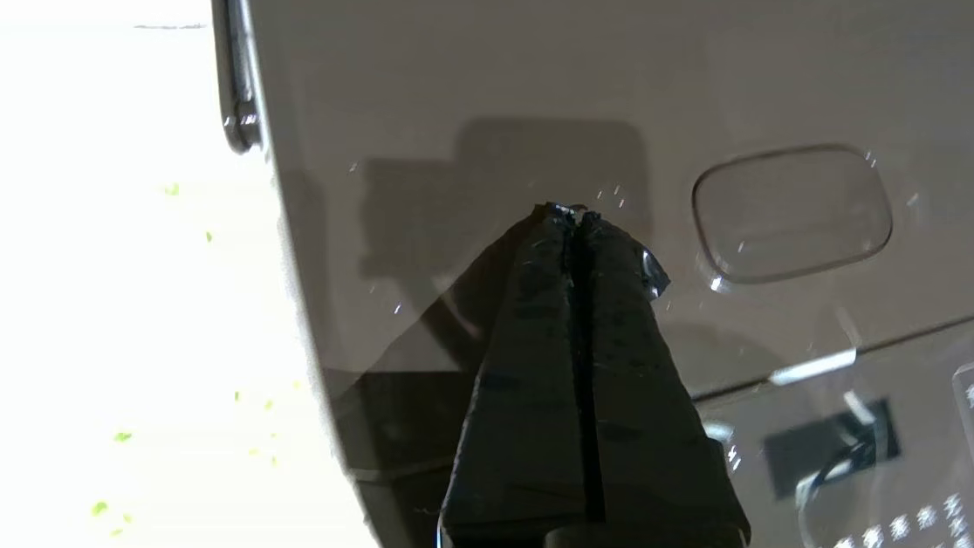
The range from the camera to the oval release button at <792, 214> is 17.1 centimeters.
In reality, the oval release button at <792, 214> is 3.9 centimeters wide.
